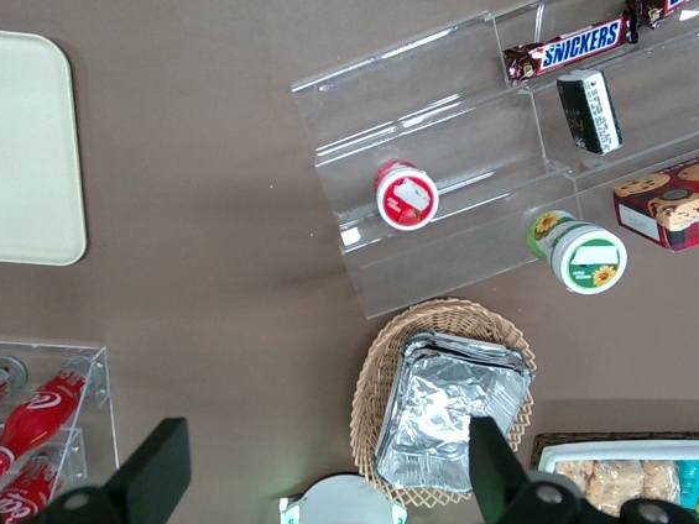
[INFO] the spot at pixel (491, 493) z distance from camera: 11.7 centimetres
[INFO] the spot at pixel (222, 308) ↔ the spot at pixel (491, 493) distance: 54.2 centimetres
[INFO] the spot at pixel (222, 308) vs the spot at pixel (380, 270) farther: The spot at pixel (222, 308)
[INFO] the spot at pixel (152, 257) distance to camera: 60.0 centimetres
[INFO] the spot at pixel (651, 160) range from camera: 54.8 centimetres
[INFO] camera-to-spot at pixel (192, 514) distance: 72.9 centimetres
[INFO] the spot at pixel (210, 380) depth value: 65.5 centimetres
